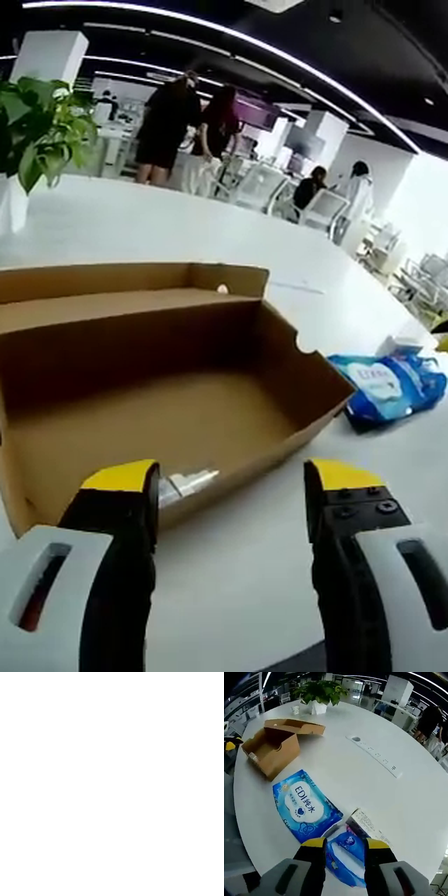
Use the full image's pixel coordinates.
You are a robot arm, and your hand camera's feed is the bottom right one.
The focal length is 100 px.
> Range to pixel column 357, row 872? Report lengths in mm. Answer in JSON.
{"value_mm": 120}
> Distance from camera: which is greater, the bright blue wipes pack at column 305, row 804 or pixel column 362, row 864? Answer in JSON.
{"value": "bright blue wipes pack at column 305, row 804"}
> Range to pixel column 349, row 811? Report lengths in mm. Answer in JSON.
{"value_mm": 244}
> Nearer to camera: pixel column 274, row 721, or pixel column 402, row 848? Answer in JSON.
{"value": "pixel column 402, row 848"}
